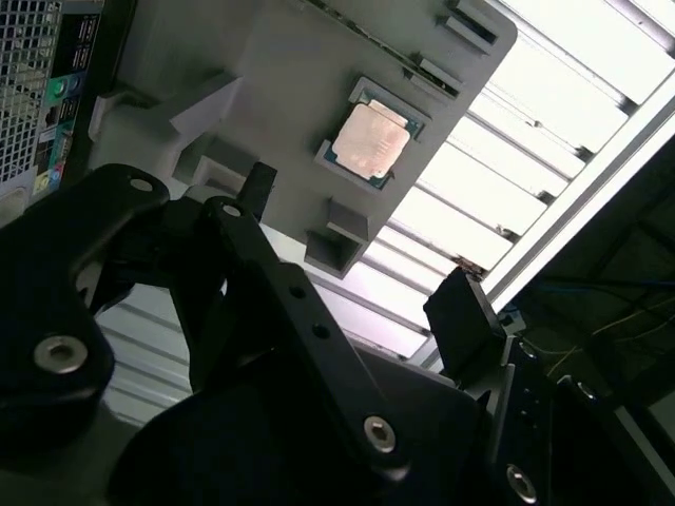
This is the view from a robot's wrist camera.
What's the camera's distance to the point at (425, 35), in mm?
261
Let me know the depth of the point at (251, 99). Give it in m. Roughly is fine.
0.28
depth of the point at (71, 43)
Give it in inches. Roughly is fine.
9
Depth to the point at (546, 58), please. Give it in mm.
272
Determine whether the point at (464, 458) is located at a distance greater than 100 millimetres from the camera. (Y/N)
N
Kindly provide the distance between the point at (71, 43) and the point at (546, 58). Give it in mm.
294
